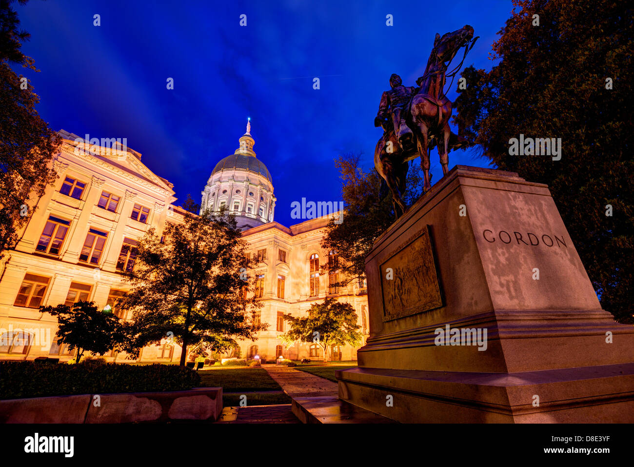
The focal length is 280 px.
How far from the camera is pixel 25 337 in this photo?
21.2 meters

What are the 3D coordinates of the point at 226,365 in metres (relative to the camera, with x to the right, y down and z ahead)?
(-9.88, 14.38, 30.33)

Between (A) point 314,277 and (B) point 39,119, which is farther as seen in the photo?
(A) point 314,277

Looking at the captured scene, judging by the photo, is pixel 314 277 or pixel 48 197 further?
pixel 314 277

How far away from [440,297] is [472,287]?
0.49m

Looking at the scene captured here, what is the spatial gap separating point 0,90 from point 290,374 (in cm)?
2024

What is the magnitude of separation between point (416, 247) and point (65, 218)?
3333 cm

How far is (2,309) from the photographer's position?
2092 cm

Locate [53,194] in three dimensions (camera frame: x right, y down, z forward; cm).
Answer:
(-2393, -354, 2520)

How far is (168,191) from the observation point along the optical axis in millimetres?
34062

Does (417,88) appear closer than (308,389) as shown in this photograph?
Yes

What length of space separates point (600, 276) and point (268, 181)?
2608 inches

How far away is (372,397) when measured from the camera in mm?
3682

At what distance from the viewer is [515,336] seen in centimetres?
225

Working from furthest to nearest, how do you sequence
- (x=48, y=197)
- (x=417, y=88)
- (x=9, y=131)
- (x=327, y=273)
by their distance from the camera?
(x=327, y=273)
(x=48, y=197)
(x=9, y=131)
(x=417, y=88)

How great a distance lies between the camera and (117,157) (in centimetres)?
3088

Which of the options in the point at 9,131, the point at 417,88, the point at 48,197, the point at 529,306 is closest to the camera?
the point at 529,306

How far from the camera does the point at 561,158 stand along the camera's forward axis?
26.0 ft

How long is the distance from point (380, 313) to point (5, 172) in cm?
1905

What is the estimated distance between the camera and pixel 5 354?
2011 centimetres

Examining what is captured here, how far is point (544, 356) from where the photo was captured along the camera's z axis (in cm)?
229

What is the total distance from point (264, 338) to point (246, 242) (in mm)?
23966

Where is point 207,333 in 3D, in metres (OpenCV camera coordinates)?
(-6.22, 5.68, 15.77)
